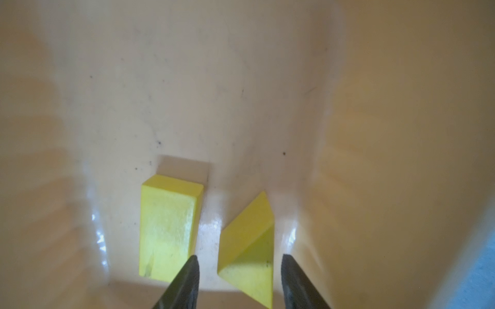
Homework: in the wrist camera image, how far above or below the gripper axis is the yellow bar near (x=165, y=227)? up by 0.016 metres
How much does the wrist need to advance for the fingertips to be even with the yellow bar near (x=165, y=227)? roughly 0.008 metres
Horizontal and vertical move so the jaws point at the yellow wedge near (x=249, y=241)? right by 0.004 metres / up by 0.019 metres
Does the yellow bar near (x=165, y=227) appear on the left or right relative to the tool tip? left
